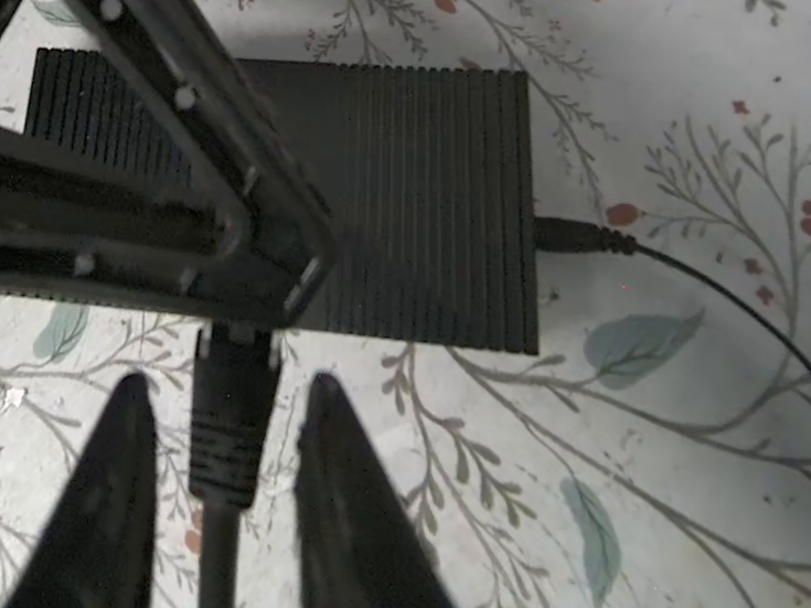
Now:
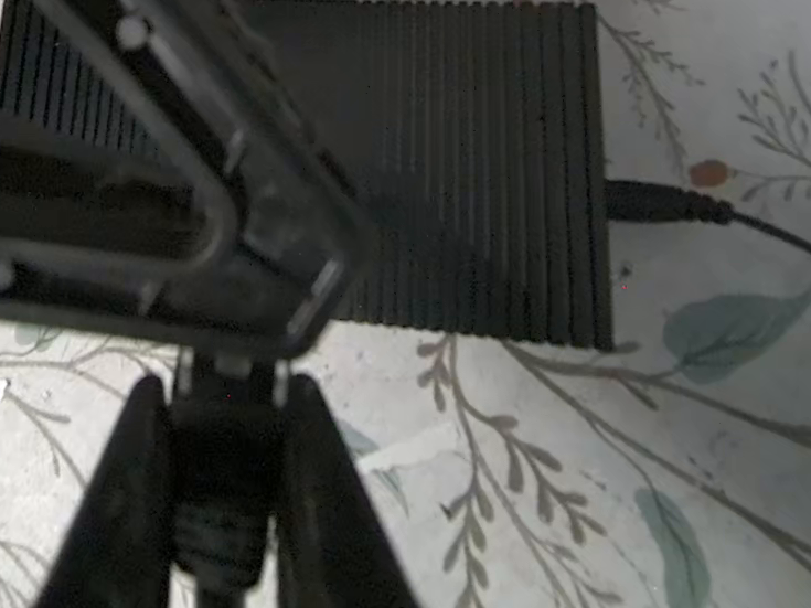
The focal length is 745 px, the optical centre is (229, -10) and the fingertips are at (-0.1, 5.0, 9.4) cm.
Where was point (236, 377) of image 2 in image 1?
[244, 343]
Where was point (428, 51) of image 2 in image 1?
[393, 107]
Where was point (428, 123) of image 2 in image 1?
[392, 166]
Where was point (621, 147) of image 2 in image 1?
[549, 190]
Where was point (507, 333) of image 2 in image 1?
[454, 341]
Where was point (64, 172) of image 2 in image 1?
[122, 194]
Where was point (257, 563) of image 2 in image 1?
[252, 489]
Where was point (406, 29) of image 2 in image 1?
[375, 88]
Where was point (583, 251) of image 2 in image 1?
[516, 274]
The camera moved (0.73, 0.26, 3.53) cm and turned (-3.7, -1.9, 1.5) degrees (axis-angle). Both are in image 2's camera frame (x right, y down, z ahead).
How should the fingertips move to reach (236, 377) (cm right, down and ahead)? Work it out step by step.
Same point in image 1: (244, 343)
Lens distortion: small
Without the rotation = (244, 343) rotated by (3.7, 1.9, -1.5) degrees = (276, 285)
Shift in y = 285 - 377 = -92 px
Pixels from centre = 285 - (-10) = 295 px
Depth = (focal length × move down - pixels from centre × move ahead) / shift = (745 × 0.26 - 295 × 3.53) / (-92) = (193.7 - 1041.35) / (-92) = -847.65 / (-92) = 9.2 cm
Right of the camera ≈ 0.1 cm
Down from the camera ≈ 4.5 cm
Offset = (right, down, depth) - fingertips = (0.1, 4.5, 9.2) - (-0.1, 5.0, 9.4) = (0.2, -0.5, -0.2) cm
Between the fingers? yes
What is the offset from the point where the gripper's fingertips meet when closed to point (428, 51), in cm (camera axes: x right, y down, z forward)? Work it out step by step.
Same point in image 1: (393, 107)
Lens distortion: small
Without the rotation = (393, 107) rotated by (3.7, 1.9, -1.5) degrees = (420, 54)
Shift in x = 420 - 428 = -8 px, too small to triangulate
Estimated depth ≈ 16.4 cm
Right of the camera = (x - centre x) × depth / focal length = (428 - 229) × 16.4 / 745 = 4.4 cm
Down from the camera = (y - centre y) × depth / focal length = (51 - (-10)) × 16.4 / 745 = 1.3 cm
Offset = (right, down, depth) - fingertips = (4.4, 1.3, 16.4) - (-0.1, 5.0, 9.4) = (4.5, -3.7, 7.0) cm
Between the fingers? no
